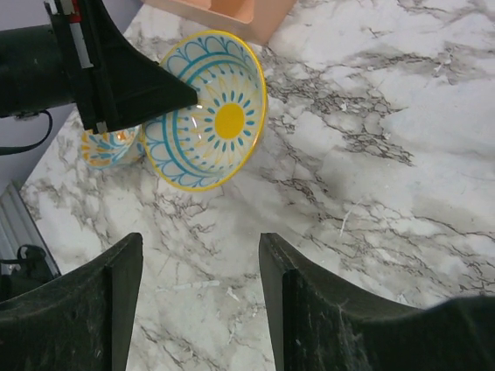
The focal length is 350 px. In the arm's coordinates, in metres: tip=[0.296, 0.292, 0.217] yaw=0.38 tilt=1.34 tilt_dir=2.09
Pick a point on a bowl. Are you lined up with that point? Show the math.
Bowl: pixel (198, 145)
Going straight down, the gripper lands at: (327, 293)
Offset right in the picture ≈ -0.071 m
Offset up in the picture ≈ 0.125 m
Picture right, in the arm's axes = (cos(yaw), sin(yaw)) = (cos(0.38), sin(0.38)) = (0.929, 0.371)
Picture up, in the arm's axes = (-sin(yaw), cos(yaw)) = (-0.371, 0.929)
Move = offset right · picture right + offset up · picture up = -0.071 · (0.929, 0.371) + 0.125 · (-0.371, 0.929) = (-0.112, 0.090) m
New position = tip + move = (0.296, 0.292) + (-0.112, 0.090) = (0.184, 0.382) m
Distance to move = √((-0.112)² + 0.090²) = 0.144 m
Lined up (within 0.02 m)? 0.144 ≥ 0.02, so no
